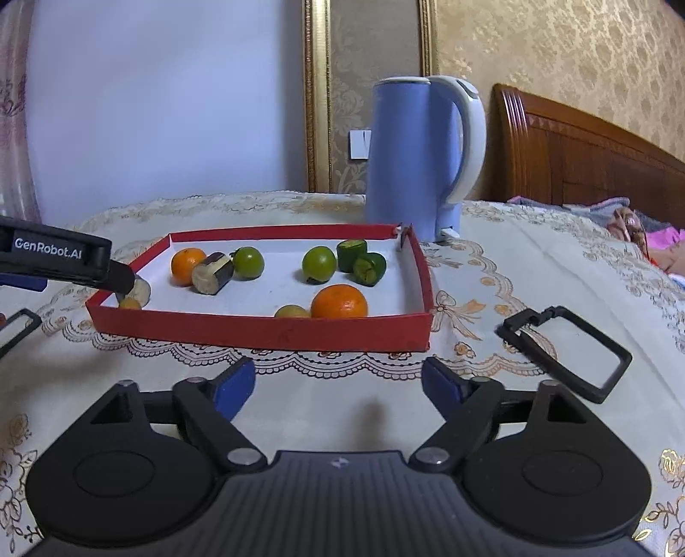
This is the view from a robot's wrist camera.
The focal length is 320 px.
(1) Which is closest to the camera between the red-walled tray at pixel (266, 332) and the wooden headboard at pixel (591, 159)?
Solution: The red-walled tray.
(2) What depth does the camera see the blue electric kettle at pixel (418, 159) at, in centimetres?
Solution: 38.7 centimetres.
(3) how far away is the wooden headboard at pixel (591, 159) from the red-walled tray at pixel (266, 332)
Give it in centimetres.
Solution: 134.9 centimetres.
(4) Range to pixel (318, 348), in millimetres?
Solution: 234 millimetres.
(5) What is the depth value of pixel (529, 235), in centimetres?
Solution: 46.8 centimetres.
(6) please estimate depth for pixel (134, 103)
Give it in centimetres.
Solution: 82.9 centimetres.
